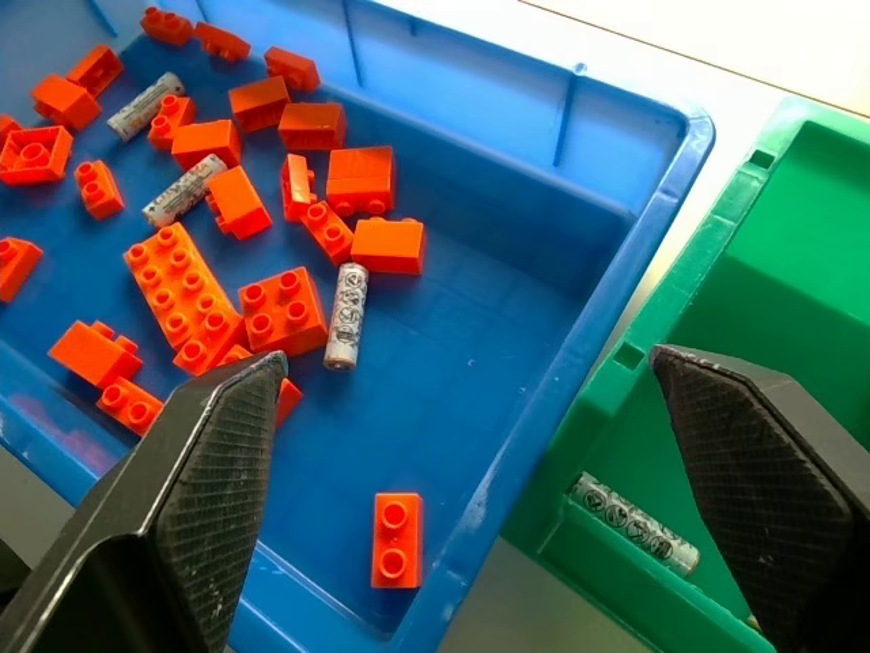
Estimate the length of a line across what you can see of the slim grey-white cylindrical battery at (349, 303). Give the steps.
Actual size ~ 4.6 cm
Endpoints: (339, 369), (355, 264)
Size in the image = sqrt((355 - 339)**2 + (369 - 264)**2) = 106 px
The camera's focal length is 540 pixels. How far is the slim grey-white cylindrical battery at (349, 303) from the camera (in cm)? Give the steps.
Distance = focal length * actual size / size in the image = 540 * 4.6 / 106 = 23.4 cm
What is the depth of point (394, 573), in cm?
17.2
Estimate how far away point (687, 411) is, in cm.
8.9
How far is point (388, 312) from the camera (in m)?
0.230
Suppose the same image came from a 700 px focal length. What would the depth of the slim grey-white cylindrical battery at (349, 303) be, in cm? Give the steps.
Distance = focal length * actual size / size in the image = 700 * 4.6 / 106 = 30.4 cm
